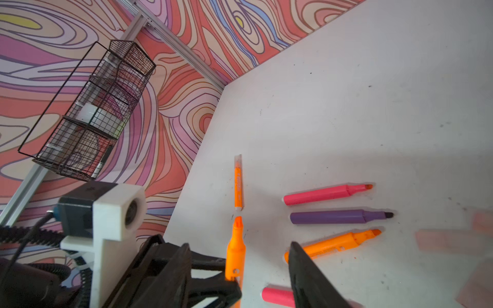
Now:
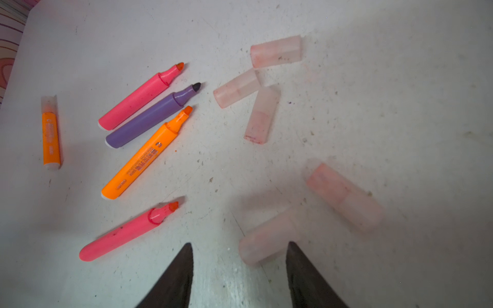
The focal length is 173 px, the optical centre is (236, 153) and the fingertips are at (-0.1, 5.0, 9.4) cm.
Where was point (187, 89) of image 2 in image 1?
[377, 212]
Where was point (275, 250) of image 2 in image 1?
out of view
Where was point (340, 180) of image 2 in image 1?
out of view
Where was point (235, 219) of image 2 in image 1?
out of view
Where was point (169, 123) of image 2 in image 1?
[355, 234]
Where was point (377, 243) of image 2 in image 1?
out of view
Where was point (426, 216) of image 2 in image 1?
out of view
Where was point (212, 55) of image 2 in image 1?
[406, 188]
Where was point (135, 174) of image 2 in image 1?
[312, 257]
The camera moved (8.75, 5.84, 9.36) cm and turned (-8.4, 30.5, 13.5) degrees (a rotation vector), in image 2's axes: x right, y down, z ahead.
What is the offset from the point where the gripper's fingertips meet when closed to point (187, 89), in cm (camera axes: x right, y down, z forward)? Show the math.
In image 1: (377, 212)
Lens distortion: small
With the camera's turn undone = (377, 212) rotated by (8.4, -30.5, -13.5) degrees = (266, 158)
Parallax in x = 266 - 187 = 79 px
Pixels from centre = 266 - 236 = 30 px
Depth = (focal length * move right - pixels from centre * move ahead) / parallax = (173 * 8.75 - 30 * 9.36) / 79 = (1513.75 - 280.8) / 79 = 1232.95 / 79 = 15.6 cm
Right of the camera ≈ -4.4 cm
Down from the camera ≈ -5.4 cm
From the fingertips = (right, down, depth) - fingertips = (-4.4, -5.4, 15.6) - (-0.1, 5.0, 9.4) = (-4.3, -10.4, 6.2) cm
Between the fingers? no
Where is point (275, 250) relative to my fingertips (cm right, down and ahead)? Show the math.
In image 1: out of view, so can't triangulate
Depth by eye ≈ 10.9 cm
Right of the camera ≈ 2.5 cm
Down from the camera ≈ 5.7 cm
From the fingertips = (right, down, depth) - fingertips = (2.5, 5.7, 10.9) - (-0.1, 5.0, 9.4) = (2.6, 0.7, 1.5) cm
Between the fingers? maybe
